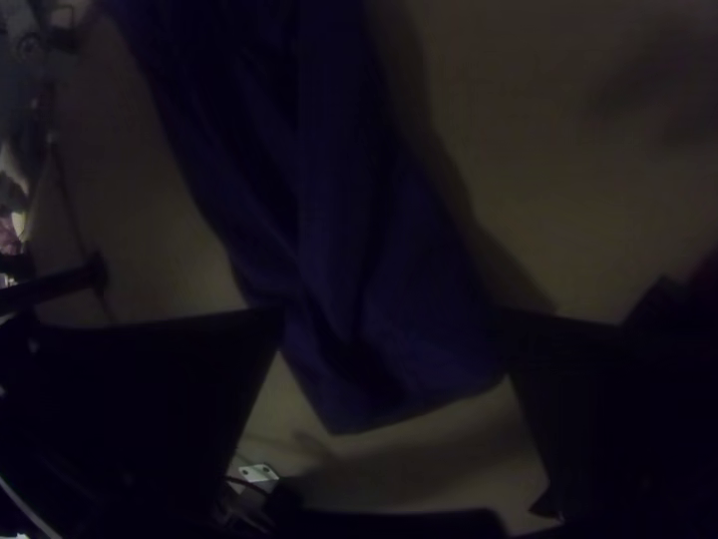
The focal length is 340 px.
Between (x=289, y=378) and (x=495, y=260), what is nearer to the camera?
(x=495, y=260)

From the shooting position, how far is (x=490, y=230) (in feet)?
0.702

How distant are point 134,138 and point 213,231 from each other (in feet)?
0.545

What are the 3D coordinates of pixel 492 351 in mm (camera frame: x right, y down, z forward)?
(84, 55, 205)

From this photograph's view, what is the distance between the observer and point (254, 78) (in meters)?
0.214

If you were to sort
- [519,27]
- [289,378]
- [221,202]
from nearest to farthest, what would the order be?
[519,27] → [221,202] → [289,378]

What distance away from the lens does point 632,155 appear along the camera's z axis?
172 mm

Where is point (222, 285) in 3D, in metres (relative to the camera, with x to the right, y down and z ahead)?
(-0.120, 0.017, 0.286)

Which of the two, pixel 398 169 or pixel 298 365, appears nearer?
pixel 398 169

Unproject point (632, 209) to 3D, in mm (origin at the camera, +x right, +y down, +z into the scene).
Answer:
(190, -37, 180)

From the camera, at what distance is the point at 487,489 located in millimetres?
266

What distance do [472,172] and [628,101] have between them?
133mm

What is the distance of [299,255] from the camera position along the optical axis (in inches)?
8.90

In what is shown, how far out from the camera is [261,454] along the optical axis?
33.0 cm

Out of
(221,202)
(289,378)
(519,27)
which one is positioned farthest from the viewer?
(289,378)

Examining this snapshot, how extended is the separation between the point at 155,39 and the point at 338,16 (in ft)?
0.640

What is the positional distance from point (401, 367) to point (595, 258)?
0.156 metres

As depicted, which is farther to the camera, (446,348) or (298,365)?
(298,365)

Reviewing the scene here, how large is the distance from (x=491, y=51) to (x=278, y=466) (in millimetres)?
432

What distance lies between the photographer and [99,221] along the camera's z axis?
1.083ft

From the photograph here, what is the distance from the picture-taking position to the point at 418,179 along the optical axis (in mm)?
208

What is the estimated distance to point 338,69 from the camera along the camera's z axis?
19.1cm

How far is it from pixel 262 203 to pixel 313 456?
248 mm
